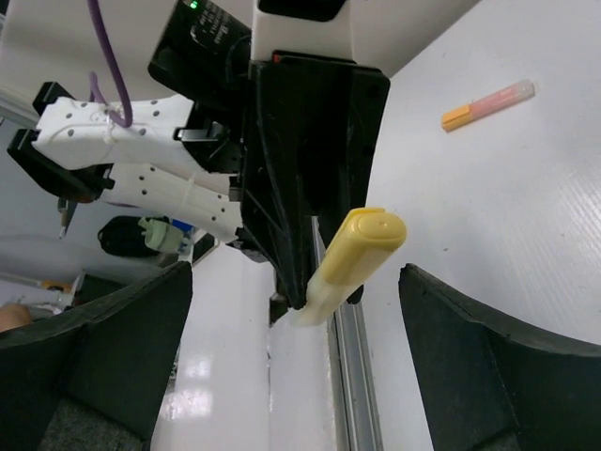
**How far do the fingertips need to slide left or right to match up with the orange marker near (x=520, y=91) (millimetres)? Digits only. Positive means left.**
-266

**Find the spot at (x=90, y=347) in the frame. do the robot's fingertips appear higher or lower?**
higher

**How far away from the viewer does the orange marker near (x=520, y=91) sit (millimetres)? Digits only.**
452

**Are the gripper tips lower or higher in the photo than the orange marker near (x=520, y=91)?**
lower

